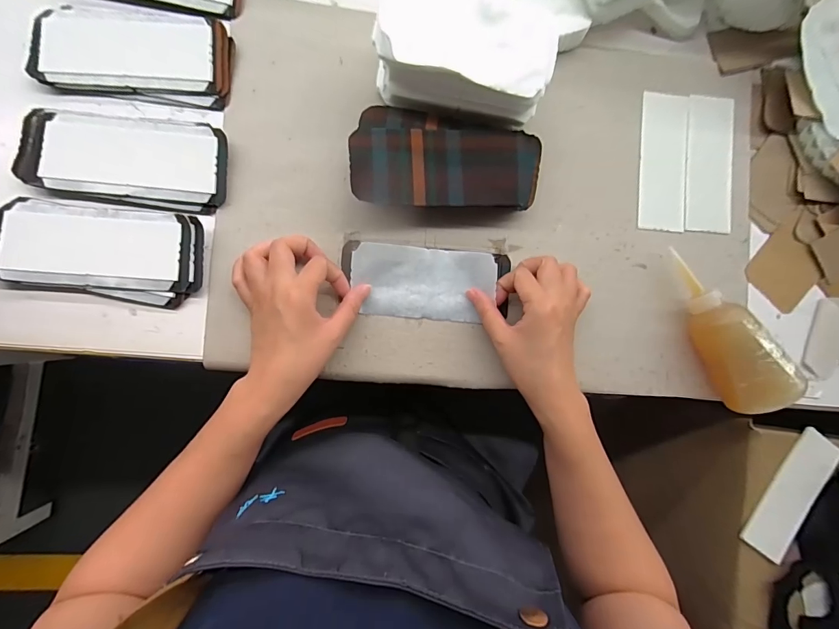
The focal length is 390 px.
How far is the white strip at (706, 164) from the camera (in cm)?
42.2
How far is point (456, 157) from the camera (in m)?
0.360
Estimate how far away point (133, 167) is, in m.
0.354
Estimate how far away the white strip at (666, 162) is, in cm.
41.7
